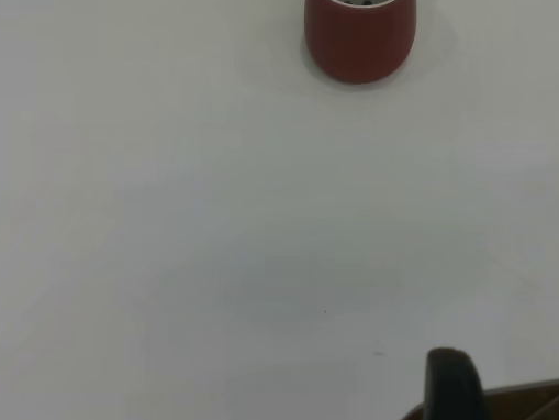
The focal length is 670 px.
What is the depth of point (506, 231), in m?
0.499
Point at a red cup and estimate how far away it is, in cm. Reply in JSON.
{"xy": [358, 21], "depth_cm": 49.6}
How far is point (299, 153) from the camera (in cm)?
52.8
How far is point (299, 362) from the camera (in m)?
0.463
